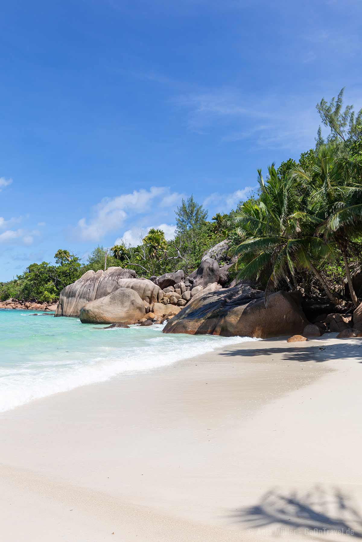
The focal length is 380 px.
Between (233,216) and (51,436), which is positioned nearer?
(51,436)

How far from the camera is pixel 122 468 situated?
323cm

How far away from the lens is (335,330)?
15.9 m

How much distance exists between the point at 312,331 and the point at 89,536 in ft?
46.3

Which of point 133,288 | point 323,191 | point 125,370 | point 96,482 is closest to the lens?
point 96,482

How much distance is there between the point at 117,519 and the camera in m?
2.45

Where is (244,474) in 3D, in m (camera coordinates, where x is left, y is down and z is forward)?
(-0.51, 1.64, 3.05)

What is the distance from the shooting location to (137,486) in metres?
2.88

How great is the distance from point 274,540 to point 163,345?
35.6ft

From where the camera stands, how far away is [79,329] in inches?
795

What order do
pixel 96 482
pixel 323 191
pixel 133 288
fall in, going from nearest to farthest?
pixel 96 482 < pixel 323 191 < pixel 133 288

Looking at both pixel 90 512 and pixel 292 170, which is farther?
pixel 292 170

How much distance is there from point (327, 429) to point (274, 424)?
21.7 inches

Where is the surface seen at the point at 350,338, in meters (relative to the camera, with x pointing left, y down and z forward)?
(-5.88, 2.36, 13.09)

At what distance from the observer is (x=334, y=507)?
8.18 ft

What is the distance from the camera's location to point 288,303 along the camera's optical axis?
16453mm

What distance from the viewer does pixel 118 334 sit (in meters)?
17.5

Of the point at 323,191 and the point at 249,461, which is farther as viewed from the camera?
the point at 323,191

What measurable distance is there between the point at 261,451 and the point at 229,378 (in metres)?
3.65

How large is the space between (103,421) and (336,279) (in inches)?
738

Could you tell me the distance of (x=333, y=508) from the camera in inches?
97.6

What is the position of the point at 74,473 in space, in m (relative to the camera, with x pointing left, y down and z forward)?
(0.89, 1.70, 3.16)

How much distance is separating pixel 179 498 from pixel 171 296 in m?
27.4
